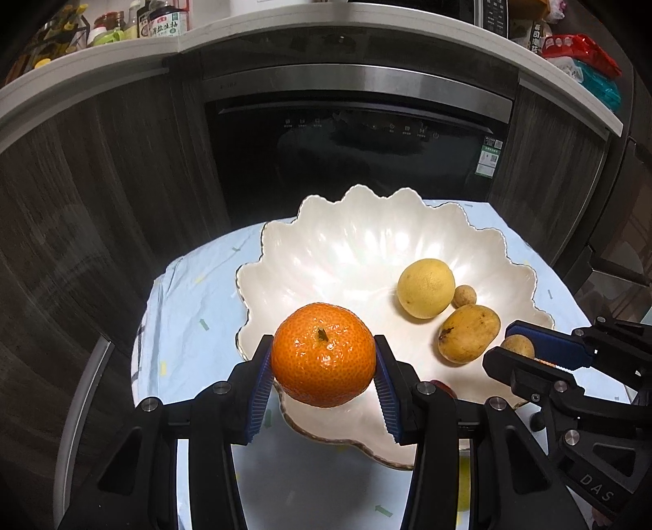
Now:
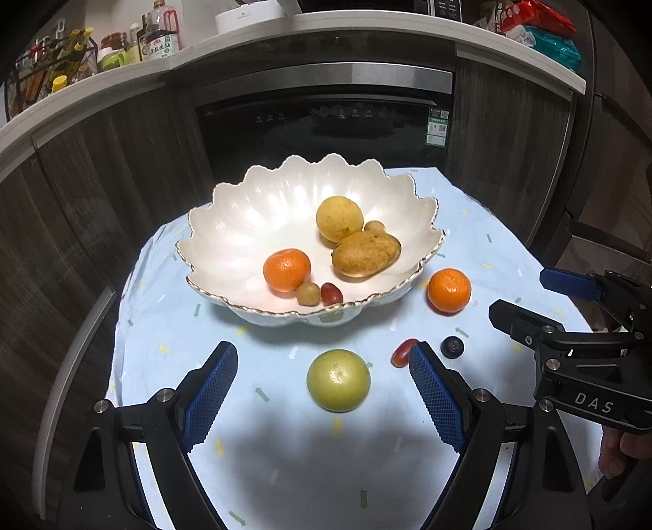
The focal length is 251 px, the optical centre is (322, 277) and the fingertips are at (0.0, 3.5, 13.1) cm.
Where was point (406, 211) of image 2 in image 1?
[494, 274]
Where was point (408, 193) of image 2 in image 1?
[497, 252]
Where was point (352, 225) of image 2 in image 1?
[445, 295]
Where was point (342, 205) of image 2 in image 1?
[435, 272]
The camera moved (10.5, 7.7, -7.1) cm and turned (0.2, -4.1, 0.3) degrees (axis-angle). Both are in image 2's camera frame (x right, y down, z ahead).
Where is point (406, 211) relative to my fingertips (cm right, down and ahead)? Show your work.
Same point in image 1: (494, 274)
Lens distortion: too large to triangulate
Depth ≈ 28.8 cm
Right of the camera ≈ 10.3 cm
Down from the camera ≈ -8.0 cm
From the fingertips = (right, down, depth) − fingertips = (10.3, -8.0, 28.8) − (0.0, 3.5, 13.1) = (10.3, -11.5, 15.7) cm
If I closed now, would that point be between the fingertips? no
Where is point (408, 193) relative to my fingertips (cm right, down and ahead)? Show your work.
Same point in image 1: (497, 252)
Lens distortion: too large to triangulate
Depth ≈ 28.6 cm
Right of the camera ≈ 10.6 cm
Down from the camera ≈ -10.4 cm
From the fingertips = (right, down, depth) − fingertips = (10.6, -10.4, 28.6) − (0.0, 3.5, 13.1) = (10.6, -13.9, 15.5) cm
If I closed now, would that point be between the fingertips? no
